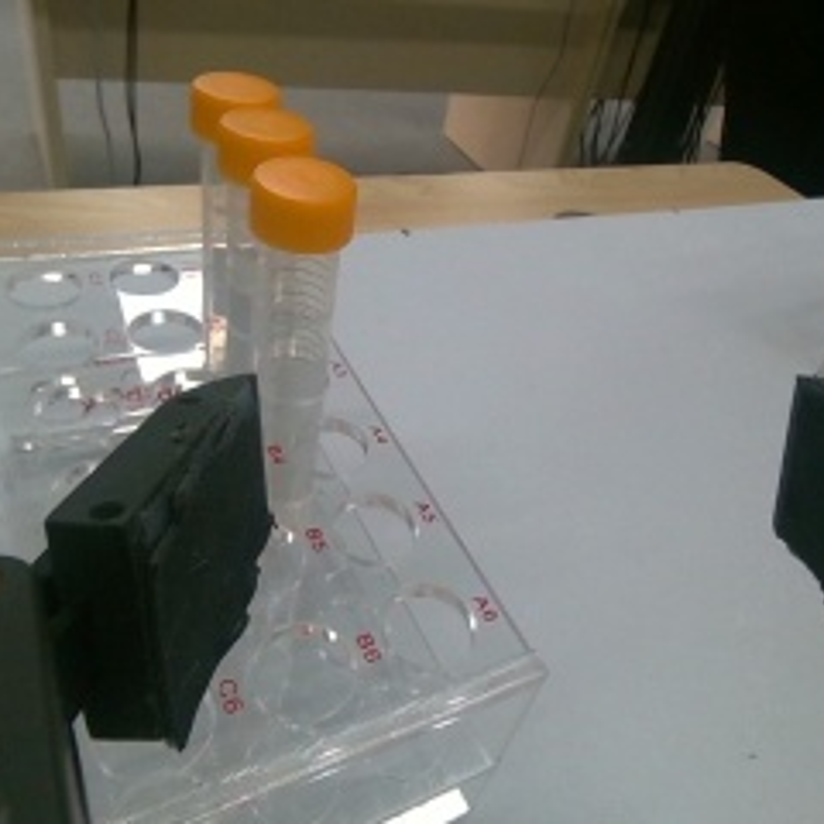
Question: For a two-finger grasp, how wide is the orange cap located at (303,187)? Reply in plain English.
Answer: The orange cap located at (303,187) is roughly 1.9 centimeters across.

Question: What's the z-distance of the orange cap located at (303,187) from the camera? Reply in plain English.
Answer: From the viewpoint of this photo, the orange cap located at (303,187) is 14.2 centimeters away.

